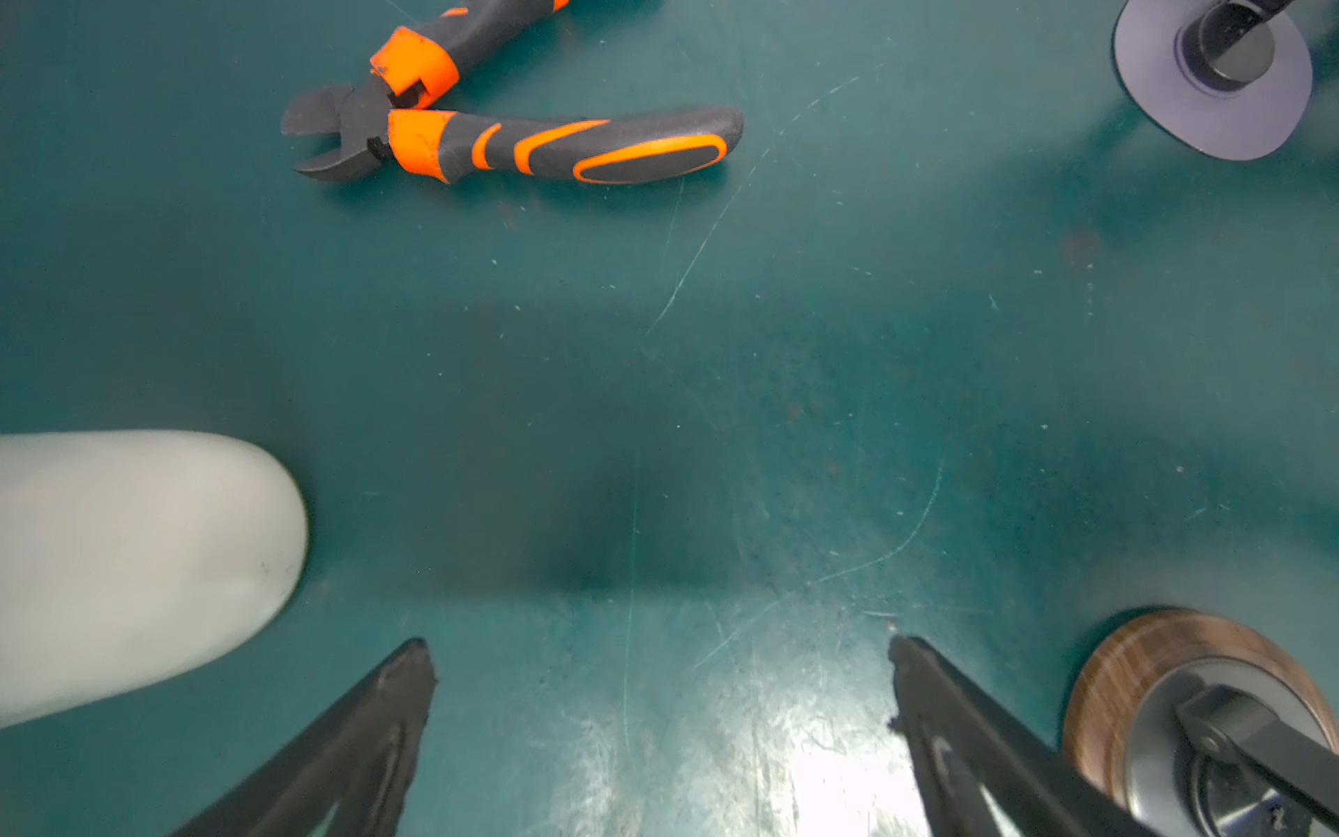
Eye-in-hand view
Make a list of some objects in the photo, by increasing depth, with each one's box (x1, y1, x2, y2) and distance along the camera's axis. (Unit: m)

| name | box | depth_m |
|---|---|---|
| brown round metal-centered disc | [1061, 610, 1339, 807] | 0.149 |
| orange black pliers | [281, 0, 743, 184] | 0.157 |

